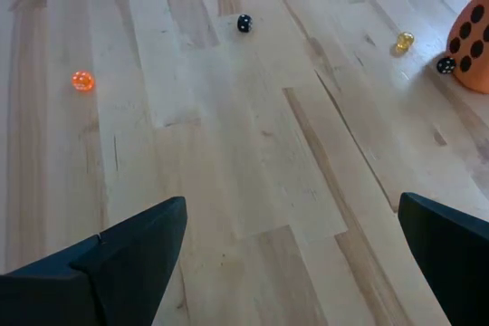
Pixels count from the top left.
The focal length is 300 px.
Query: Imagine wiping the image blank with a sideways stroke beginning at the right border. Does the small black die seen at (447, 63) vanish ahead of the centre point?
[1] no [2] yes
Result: 2
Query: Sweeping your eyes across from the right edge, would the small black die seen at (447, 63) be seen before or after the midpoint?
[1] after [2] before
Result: 2
